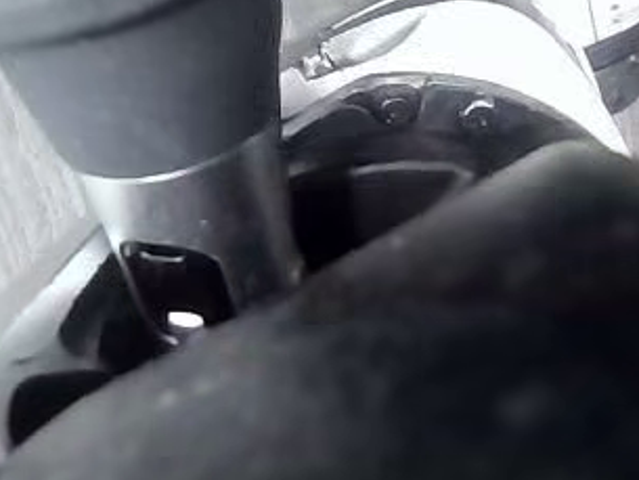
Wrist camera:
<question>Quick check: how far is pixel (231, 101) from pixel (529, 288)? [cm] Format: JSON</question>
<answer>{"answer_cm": 4.3}</answer>
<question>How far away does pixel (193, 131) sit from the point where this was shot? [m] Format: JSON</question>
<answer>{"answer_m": 0.067}</answer>
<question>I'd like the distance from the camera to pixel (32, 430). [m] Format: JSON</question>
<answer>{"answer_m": 0.065}</answer>
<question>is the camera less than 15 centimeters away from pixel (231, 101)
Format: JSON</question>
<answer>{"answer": true}</answer>
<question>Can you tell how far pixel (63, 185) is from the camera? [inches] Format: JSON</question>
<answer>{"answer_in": 26.2}</answer>
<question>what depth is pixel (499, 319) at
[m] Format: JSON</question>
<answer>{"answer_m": 0.077}</answer>
